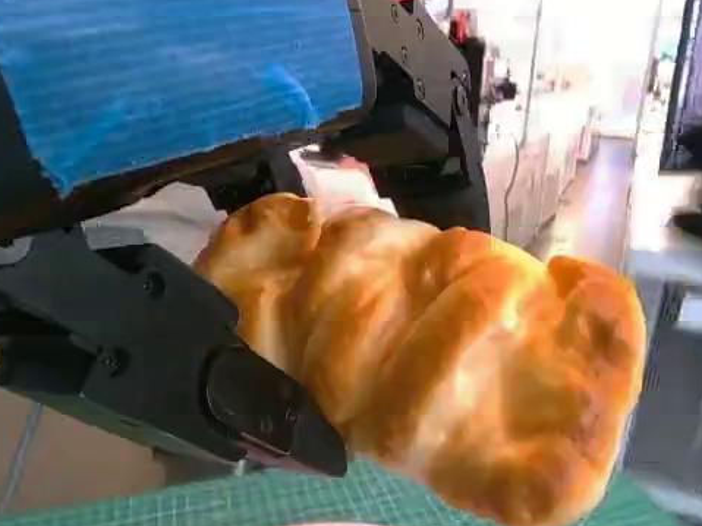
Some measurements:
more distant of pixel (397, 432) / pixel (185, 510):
Pixel (185, 510).
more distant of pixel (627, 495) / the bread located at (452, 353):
Pixel (627, 495).
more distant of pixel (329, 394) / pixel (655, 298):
Pixel (655, 298).
